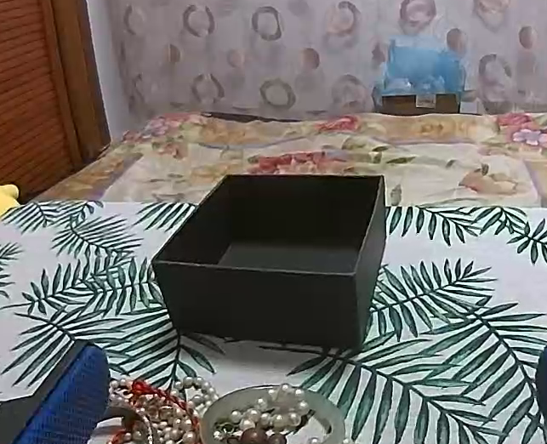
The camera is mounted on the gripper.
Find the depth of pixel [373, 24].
204.6 cm.
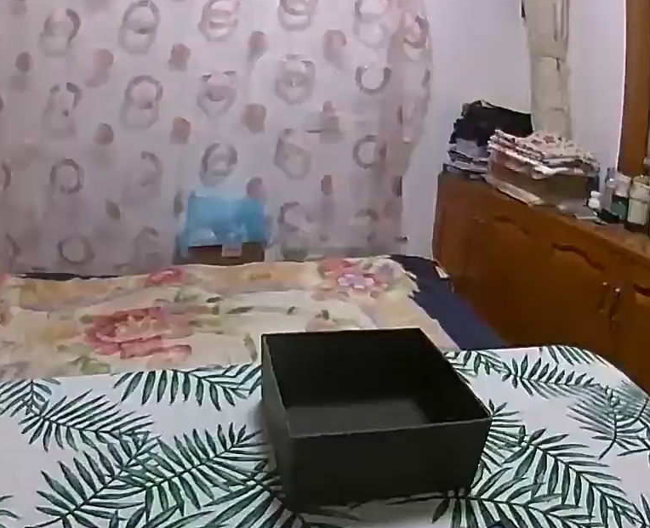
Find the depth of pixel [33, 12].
171.5 cm.
